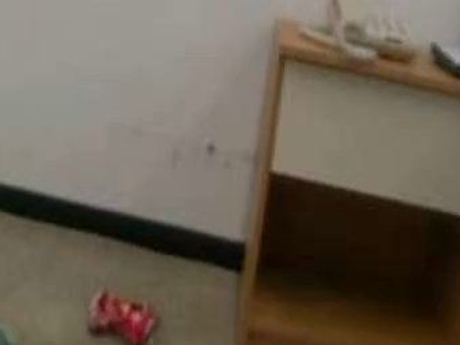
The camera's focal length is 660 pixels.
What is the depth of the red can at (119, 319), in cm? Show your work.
Real size ≈ 12.1 cm
Opposite edges: (88, 308), (152, 332)
Size in the image = sqrt((152 - 88)^2 + (332 - 308)^2) = 68 px
Depth = focal length * real size / size in the image = 660 * 12.1 / 68 = 117.4 cm
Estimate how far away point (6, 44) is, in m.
1.488
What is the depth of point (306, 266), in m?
1.388
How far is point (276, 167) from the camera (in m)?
1.123
